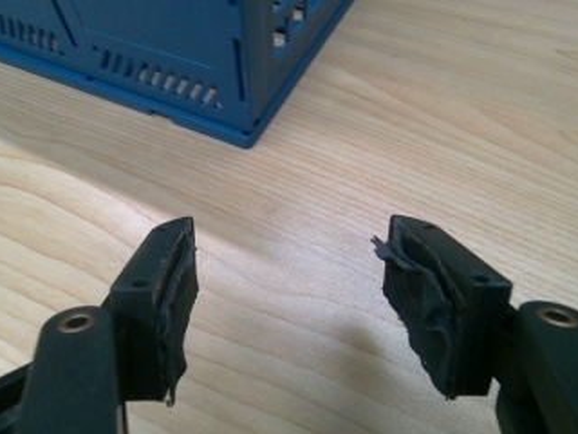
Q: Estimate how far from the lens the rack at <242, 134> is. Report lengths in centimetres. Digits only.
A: 15.7
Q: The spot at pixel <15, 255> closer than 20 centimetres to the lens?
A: yes
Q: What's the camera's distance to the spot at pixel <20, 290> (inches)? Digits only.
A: 5.0
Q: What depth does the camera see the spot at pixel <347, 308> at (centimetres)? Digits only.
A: 12.8
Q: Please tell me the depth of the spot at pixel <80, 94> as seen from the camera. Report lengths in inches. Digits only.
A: 6.9
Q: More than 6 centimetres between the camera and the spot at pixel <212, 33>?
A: yes
